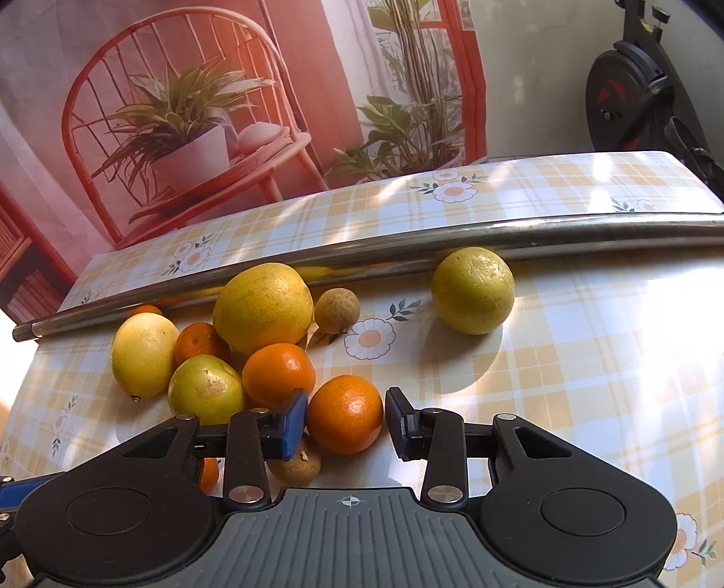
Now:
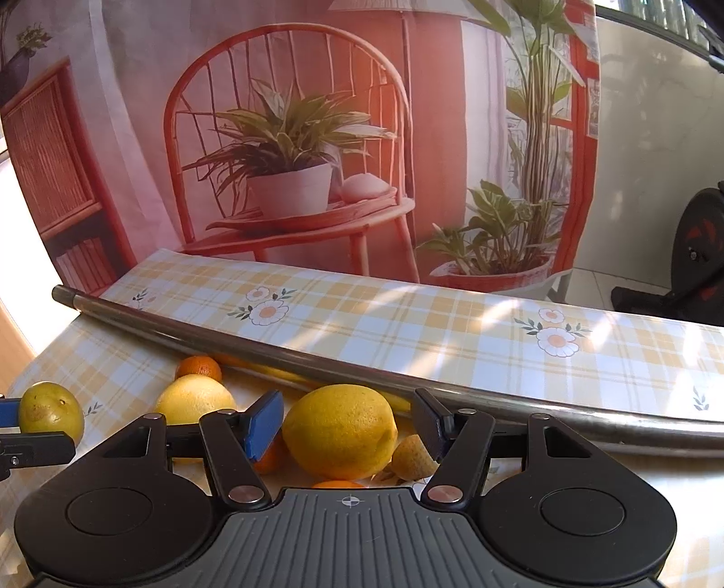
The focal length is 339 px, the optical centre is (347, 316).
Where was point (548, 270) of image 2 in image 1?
[462, 161]
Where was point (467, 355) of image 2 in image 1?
[370, 225]
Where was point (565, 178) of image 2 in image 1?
[451, 73]
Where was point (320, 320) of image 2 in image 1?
[238, 245]
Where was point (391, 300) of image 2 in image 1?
[295, 209]
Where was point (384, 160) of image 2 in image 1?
[270, 106]
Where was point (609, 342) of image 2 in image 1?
[508, 180]
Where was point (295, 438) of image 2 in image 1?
[220, 321]
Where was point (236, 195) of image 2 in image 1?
[146, 182]
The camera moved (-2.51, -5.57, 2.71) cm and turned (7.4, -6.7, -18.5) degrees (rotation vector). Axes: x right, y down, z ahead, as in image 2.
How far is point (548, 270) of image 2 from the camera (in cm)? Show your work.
Same point in image 1: (462, 161)
Lens distortion: too large to triangulate
Depth by eye ≈ 74.6 cm
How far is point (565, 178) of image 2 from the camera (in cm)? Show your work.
Same point in image 1: (451, 73)
Lens distortion: too large to triangulate
Depth by eye ≈ 59.3 cm
